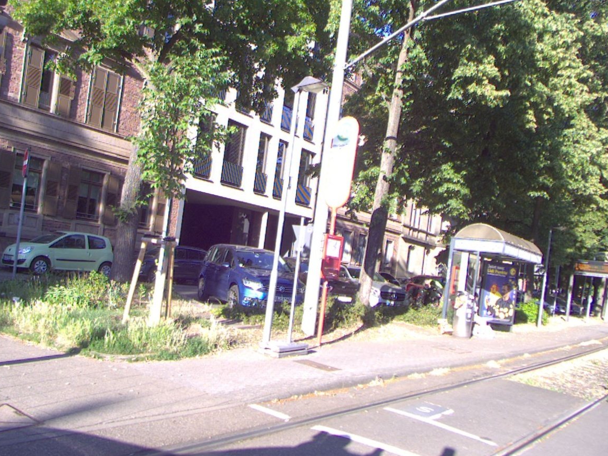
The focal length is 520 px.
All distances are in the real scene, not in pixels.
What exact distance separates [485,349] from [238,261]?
5.95 metres

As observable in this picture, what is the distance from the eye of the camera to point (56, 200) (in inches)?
755

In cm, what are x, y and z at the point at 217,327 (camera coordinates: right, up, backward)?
(-131, -144, -767)

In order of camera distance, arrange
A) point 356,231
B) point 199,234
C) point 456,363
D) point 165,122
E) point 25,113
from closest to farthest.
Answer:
1. point 165,122
2. point 456,363
3. point 25,113
4. point 199,234
5. point 356,231

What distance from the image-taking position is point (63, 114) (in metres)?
19.3

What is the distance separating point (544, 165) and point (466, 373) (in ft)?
29.9

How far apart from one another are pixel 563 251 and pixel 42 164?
102ft

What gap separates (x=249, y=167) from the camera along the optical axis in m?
28.1

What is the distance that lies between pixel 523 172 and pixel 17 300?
14.3 meters

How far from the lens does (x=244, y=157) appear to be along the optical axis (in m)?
27.9

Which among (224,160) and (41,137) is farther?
(224,160)

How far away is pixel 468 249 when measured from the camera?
14.5 meters

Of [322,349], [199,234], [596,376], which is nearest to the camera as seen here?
[322,349]

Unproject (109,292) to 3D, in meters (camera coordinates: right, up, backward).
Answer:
(-4.08, -1.31, -10.44)

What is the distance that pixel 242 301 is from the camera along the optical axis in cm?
1168

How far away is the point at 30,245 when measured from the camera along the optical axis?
49.1ft

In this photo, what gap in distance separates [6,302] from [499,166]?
13.6 m

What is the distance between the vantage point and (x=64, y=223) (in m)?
19.7

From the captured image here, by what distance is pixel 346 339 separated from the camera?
1043cm

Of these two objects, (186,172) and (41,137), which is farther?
(41,137)

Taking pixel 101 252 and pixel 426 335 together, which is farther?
pixel 101 252

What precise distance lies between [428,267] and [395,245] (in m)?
8.26

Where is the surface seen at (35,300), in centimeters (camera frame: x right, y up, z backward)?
(-430, -112, -784)
